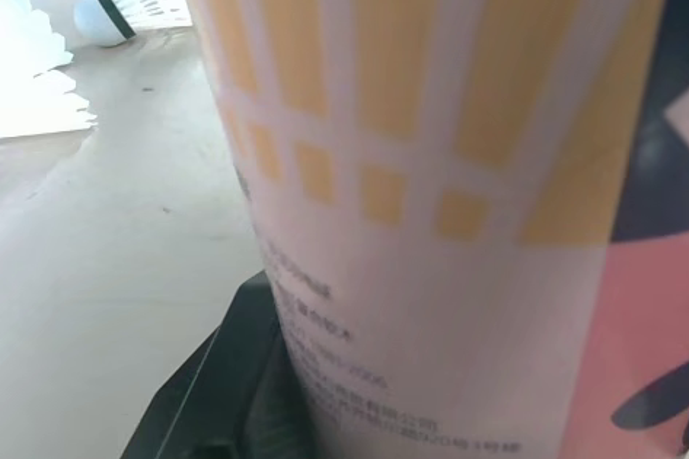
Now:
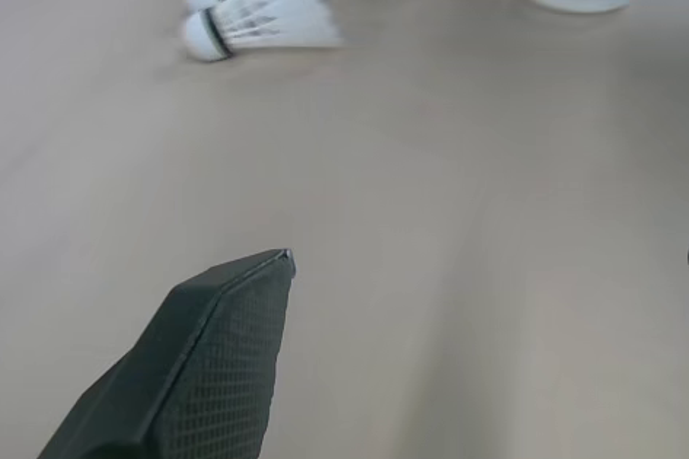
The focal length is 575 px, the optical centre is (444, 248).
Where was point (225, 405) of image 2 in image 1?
on the gripper
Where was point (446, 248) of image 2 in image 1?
hidden
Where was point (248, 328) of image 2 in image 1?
on the gripper
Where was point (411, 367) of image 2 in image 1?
out of view
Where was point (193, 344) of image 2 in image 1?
on the gripper
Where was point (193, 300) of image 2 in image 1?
on the gripper
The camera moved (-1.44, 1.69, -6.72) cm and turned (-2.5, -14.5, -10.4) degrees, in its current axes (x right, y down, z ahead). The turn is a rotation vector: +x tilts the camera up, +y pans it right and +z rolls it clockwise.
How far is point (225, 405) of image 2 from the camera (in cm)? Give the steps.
In image 1: it moves with the camera, so can't triangulate
Depth by eye ≈ 7.0 cm
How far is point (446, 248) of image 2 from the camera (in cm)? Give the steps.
In image 1: hidden, so can't triangulate
Depth by eye ≈ 19.6 cm
